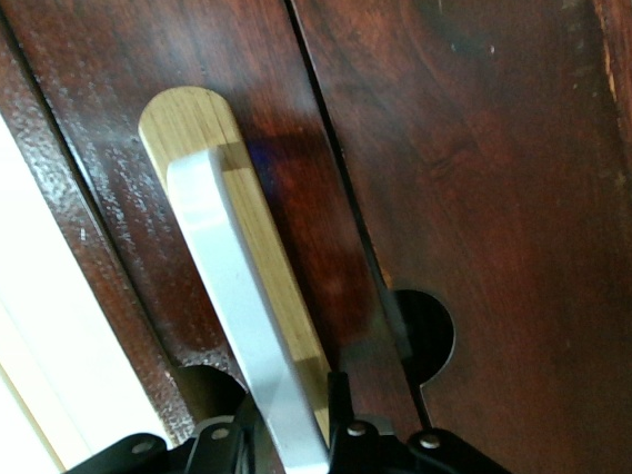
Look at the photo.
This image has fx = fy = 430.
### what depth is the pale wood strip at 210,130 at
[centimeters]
Estimated at 13.6 cm.

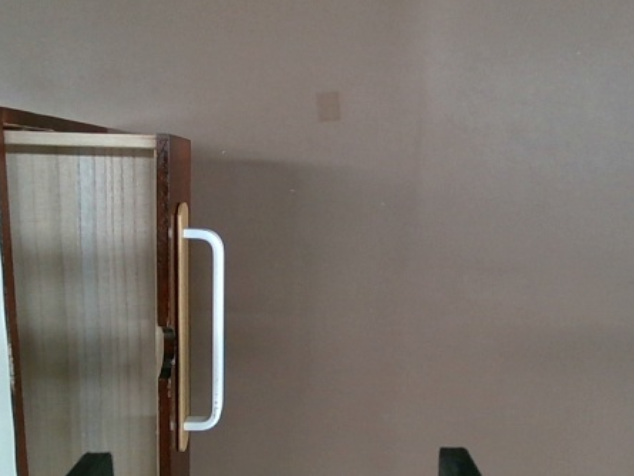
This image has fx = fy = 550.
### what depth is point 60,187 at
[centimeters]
Estimated at 44.6 cm.

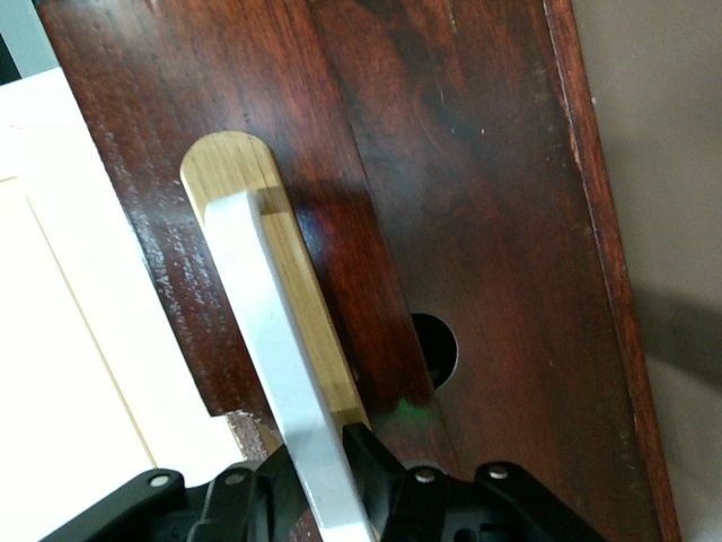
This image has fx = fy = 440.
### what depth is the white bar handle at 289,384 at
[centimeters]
Estimated at 11.7 cm.

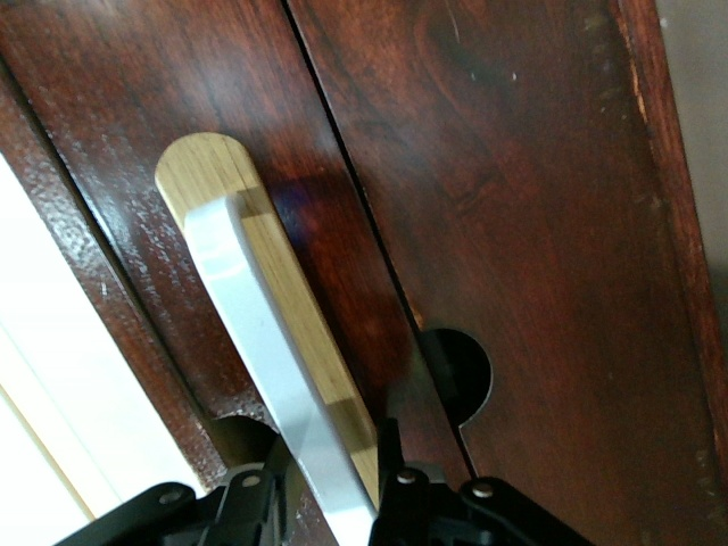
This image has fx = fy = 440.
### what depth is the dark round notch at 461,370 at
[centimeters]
Estimated at 16.2 cm.

